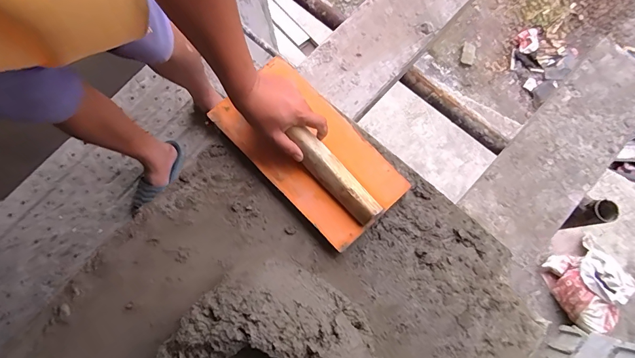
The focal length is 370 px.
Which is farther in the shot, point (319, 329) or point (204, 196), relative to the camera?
point (204, 196)

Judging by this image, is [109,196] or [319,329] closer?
[319,329]

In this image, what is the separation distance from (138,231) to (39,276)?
726 mm

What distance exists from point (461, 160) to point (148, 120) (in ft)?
6.123

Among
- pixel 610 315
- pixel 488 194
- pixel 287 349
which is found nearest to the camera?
pixel 287 349

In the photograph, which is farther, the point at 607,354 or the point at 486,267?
the point at 607,354

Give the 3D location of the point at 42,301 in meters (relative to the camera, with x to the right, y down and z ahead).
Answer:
(-0.786, 0.349, 1.067)

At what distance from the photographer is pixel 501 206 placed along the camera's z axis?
0.645 m

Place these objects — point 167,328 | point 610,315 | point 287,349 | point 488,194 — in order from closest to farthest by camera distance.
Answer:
point 287,349 < point 167,328 < point 488,194 < point 610,315

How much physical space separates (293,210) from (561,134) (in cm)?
50.2

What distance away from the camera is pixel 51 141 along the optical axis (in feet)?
4.124

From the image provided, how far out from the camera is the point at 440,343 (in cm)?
57.5

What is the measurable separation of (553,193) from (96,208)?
1.153 metres

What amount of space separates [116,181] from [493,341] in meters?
1.037

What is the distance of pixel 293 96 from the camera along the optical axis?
56.6 cm

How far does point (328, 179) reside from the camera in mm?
587

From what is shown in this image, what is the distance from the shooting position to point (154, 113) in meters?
1.169

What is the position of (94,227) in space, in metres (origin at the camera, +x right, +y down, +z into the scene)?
(-0.664, 0.145, 1.112)

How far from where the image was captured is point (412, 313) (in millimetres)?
583

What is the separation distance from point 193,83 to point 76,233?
600 mm

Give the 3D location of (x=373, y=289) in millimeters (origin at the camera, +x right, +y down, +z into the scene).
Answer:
(89, 175, 592)

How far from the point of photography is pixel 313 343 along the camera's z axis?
523mm

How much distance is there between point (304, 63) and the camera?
27.87 inches
